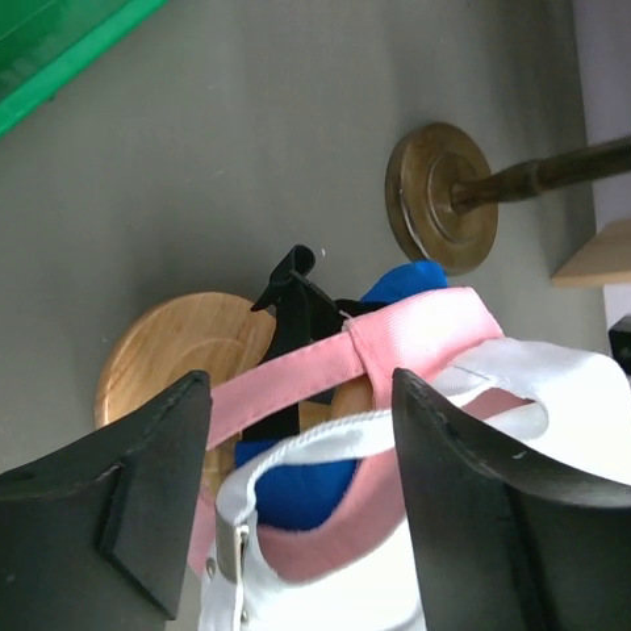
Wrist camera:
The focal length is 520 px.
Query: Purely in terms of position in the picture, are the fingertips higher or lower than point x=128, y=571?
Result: higher
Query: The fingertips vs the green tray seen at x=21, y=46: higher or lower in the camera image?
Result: lower
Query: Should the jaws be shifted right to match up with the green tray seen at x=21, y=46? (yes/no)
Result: no
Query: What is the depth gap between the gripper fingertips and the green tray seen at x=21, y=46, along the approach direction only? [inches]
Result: approx. 9.5 in
